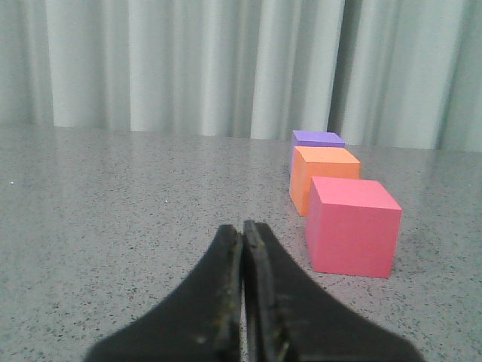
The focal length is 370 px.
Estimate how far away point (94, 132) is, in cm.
68.5
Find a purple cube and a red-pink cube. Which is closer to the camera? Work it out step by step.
Purple cube: at (312, 139), depth ≈ 48.0 cm
Red-pink cube: at (354, 214), depth ≈ 28.0 cm
Depths: 28.0 < 48.0
Answer: red-pink cube
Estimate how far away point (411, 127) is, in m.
0.717
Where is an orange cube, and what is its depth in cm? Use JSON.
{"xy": [312, 161], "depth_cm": 37.6}
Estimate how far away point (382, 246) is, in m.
0.287
